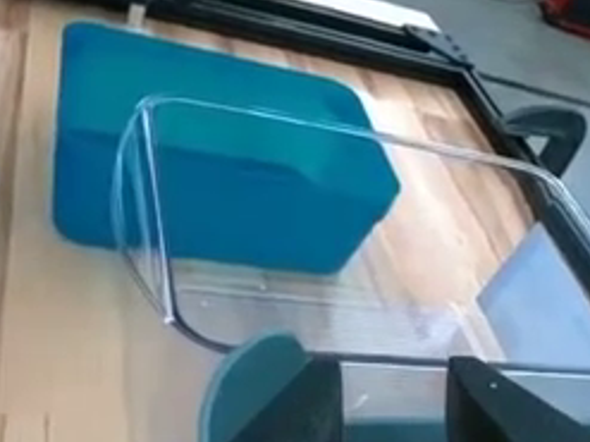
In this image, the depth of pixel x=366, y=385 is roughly 26.6 cm.
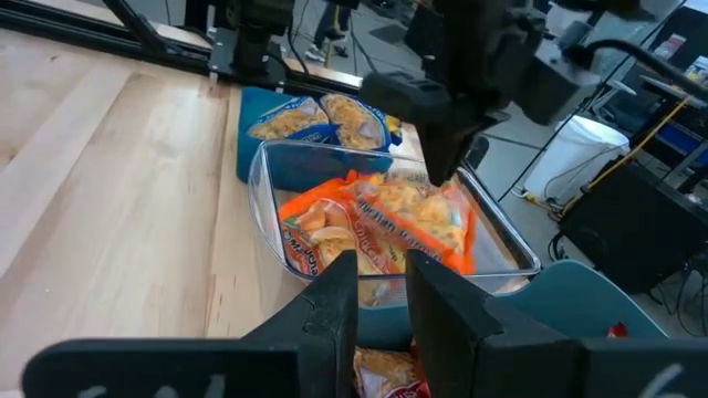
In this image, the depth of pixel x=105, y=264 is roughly 28.3 cm.
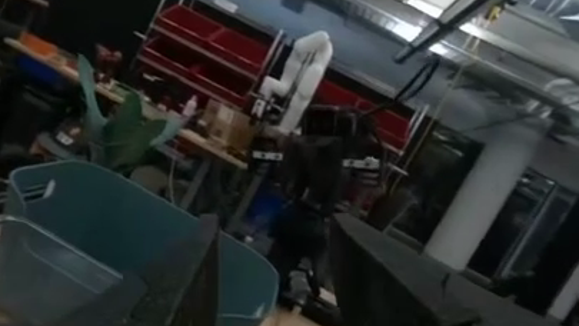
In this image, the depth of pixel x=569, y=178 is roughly 492.5 cm.
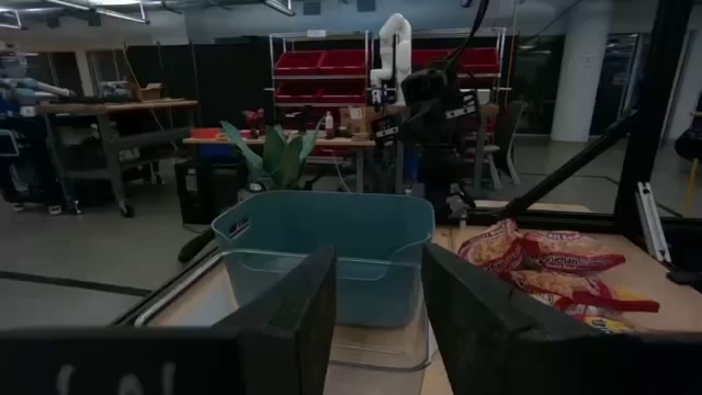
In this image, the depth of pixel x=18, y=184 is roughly 311.0 cm.
